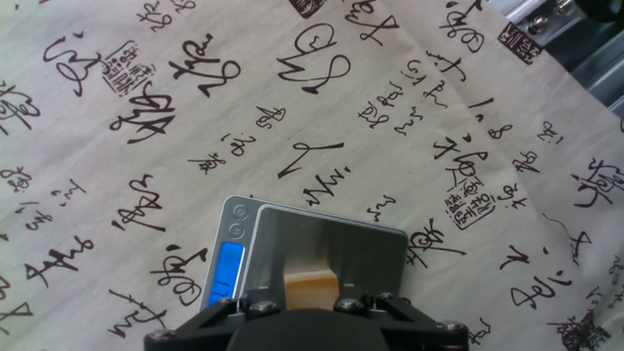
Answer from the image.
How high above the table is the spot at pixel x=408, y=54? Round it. 1 inch
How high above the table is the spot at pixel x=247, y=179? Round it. 0 inches
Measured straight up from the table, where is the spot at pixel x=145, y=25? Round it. 0 inches
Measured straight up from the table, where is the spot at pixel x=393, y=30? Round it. 1 inch
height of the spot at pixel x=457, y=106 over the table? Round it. 1 inch
